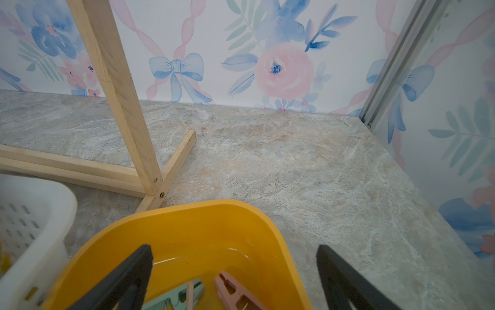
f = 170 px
Compared with the jaws, is the yellow bin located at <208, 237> on the left or the right?
=> Left.
Which horizontal and vertical shift centers the end effector on the basket located at <38, 203> in millimeters?
=> Left by 140 millimetres / up by 5 millimetres.
Distance the end effector must still advance to draw even with the basket located at <38, 203> in millimeters?
=> 31 millimetres.
how far ahead along the gripper direction is the yellow bin
Report lengths in millimeters.
=> 66 millimetres.
